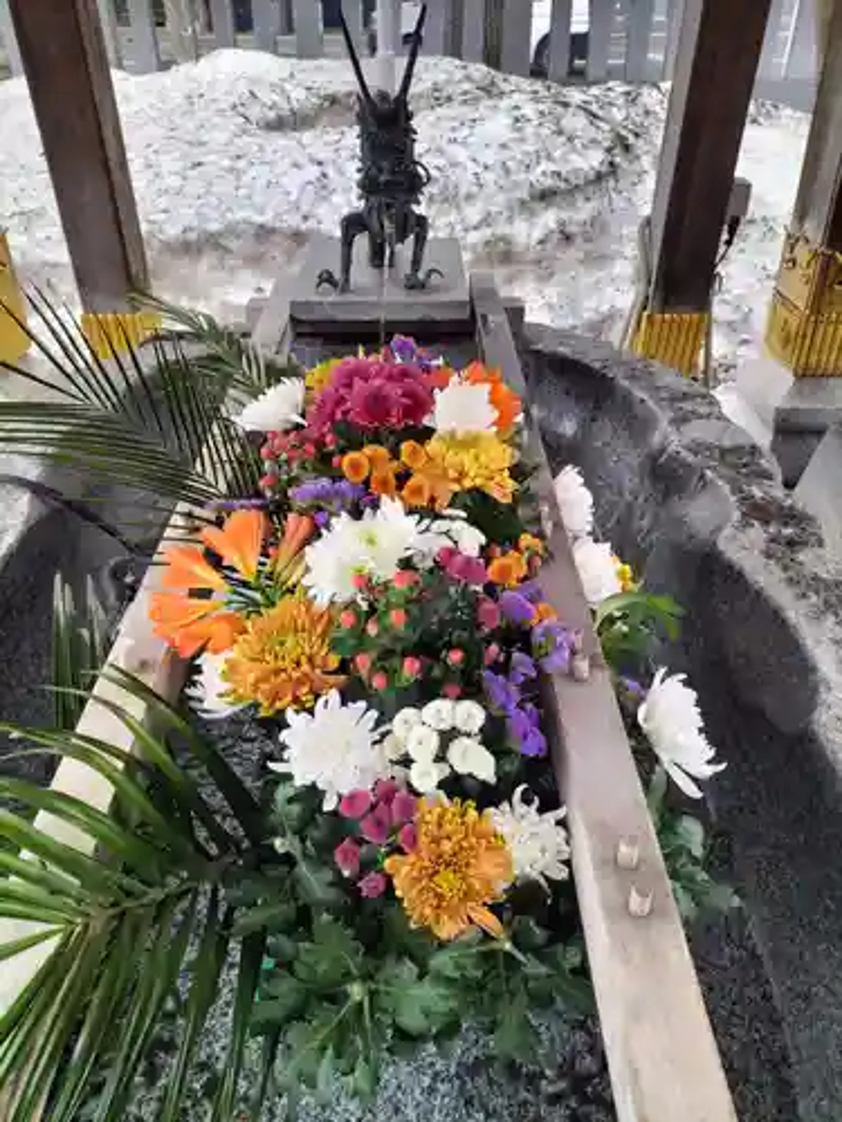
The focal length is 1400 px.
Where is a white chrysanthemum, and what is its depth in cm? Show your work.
Position in the image: (367, 550)
Edges: (304, 577), (427, 523)
Size in the image = sqrt((427 - 304)^2 + (577 - 523)^2) = 134 px
Physical size ≈ 13.0 cm
Distance from the camera = focal length * physical size / size in the image = 1400 * 13.0 / 134 = 135.8 cm
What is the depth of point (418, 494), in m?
1.439
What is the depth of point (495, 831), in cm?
123.9
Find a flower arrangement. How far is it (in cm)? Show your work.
Position in the image: (414, 710)
Edges: (380, 353), (447, 1033)
Size in the image = sqrt((447 - 380)^2 + (1033 - 353)^2) = 683 px
Physical size ≈ 64.7 cm
Distance from the camera = focal length * physical size / size in the image = 1400 * 64.7 / 683 = 132.6 cm
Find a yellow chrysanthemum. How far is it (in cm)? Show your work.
Position in the image: (452, 869)
Edges: (450, 939), (456, 799)
Size in the image = sqrt((456 - 450)^2 + (939 - 799)^2) = 140 px
Physical size ≈ 12.0 cm
Distance from the camera = focal length * physical size / size in the image = 1400 * 12.0 / 140 = 120.0 cm
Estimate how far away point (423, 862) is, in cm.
120.6
